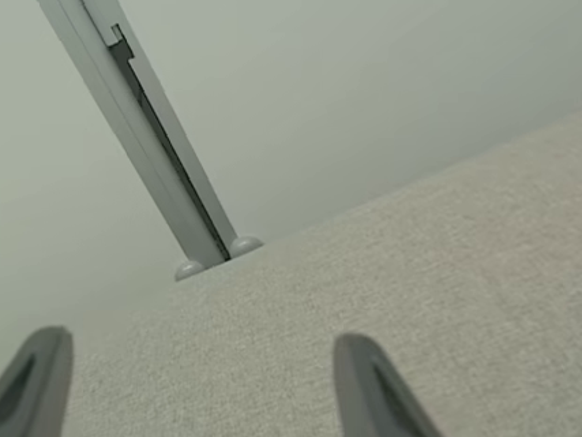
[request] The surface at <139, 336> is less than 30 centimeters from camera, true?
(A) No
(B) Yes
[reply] A
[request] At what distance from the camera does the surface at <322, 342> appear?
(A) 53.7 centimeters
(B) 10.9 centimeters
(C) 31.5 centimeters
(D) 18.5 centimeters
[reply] C
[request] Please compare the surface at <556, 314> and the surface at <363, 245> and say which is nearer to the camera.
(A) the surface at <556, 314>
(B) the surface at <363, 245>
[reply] A
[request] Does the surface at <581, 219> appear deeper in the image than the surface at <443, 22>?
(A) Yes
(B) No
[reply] B
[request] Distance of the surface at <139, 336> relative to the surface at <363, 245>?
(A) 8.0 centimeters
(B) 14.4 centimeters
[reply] B
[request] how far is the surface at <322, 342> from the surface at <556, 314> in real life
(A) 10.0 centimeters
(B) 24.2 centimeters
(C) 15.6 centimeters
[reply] A
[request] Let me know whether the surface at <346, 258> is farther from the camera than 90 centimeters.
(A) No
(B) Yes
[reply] A
